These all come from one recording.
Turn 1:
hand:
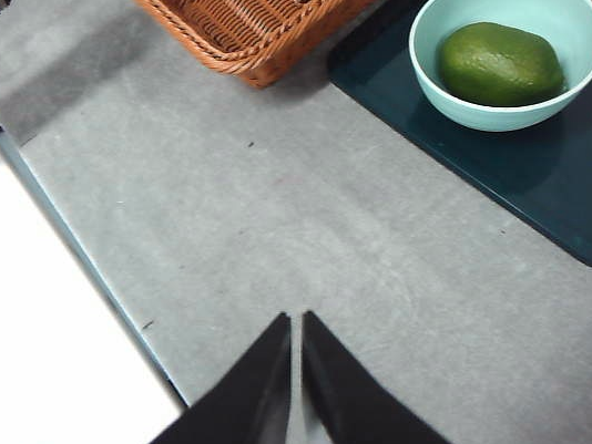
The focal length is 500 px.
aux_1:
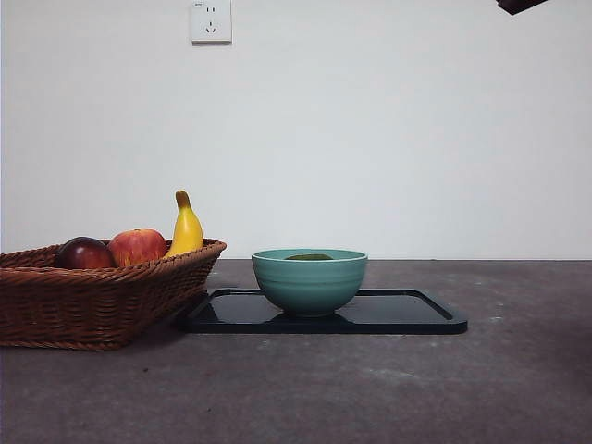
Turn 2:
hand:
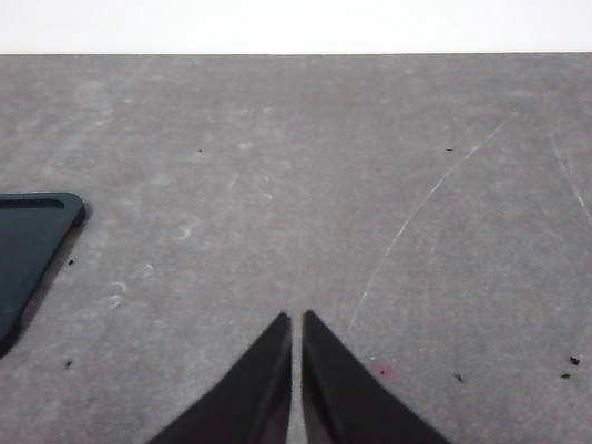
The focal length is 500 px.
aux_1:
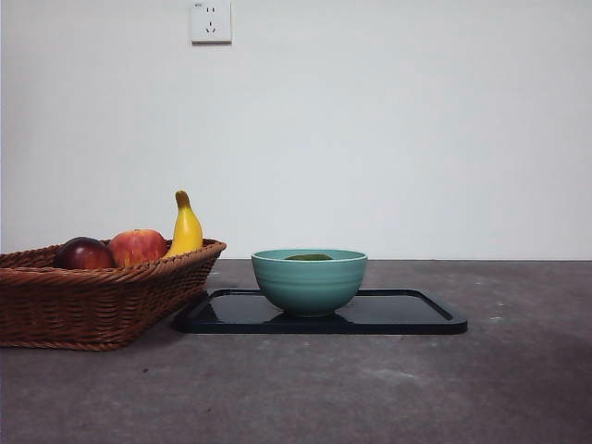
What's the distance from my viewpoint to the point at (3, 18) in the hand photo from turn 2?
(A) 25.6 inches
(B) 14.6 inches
A
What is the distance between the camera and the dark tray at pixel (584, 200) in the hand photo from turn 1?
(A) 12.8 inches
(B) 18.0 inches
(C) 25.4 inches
A
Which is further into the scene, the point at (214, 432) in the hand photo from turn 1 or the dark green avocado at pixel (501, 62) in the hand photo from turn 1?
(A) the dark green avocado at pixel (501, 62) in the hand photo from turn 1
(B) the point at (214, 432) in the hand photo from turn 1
A
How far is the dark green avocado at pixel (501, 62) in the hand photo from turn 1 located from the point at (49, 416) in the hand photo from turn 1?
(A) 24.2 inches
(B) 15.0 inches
B
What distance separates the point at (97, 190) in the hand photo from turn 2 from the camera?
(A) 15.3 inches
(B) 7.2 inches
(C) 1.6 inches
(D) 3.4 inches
A
